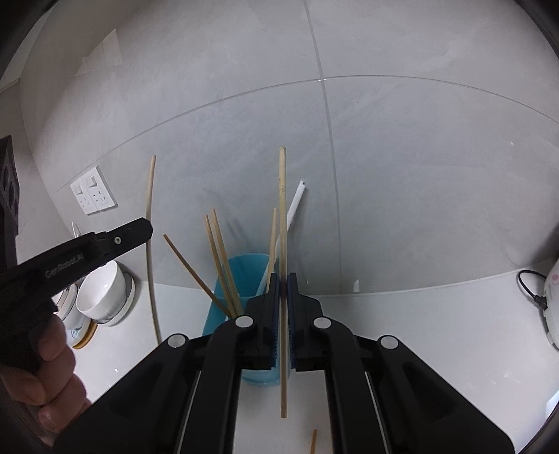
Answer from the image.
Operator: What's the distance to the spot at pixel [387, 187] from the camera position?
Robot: 22 centimeters
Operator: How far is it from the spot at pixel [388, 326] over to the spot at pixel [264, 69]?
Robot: 39 centimeters
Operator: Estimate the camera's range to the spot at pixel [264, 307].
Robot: 9 centimeters
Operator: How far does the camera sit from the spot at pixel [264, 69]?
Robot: 16 centimeters
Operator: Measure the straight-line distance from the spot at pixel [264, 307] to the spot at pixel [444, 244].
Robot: 30 centimeters
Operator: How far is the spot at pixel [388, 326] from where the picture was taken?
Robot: 30 centimeters
